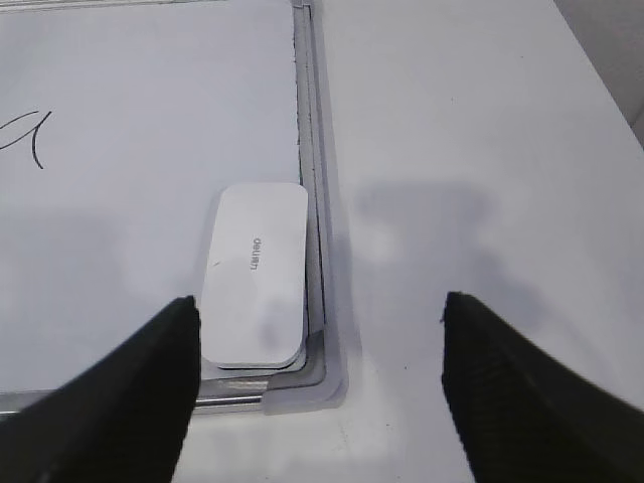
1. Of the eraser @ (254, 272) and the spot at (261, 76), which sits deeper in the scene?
spot at (261, 76)
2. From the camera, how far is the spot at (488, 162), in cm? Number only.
40.7
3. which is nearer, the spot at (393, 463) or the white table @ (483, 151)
spot at (393, 463)
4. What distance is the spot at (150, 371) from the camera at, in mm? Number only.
90
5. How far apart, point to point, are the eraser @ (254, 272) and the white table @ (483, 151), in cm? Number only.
22.5
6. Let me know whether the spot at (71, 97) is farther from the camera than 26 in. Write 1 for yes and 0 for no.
0
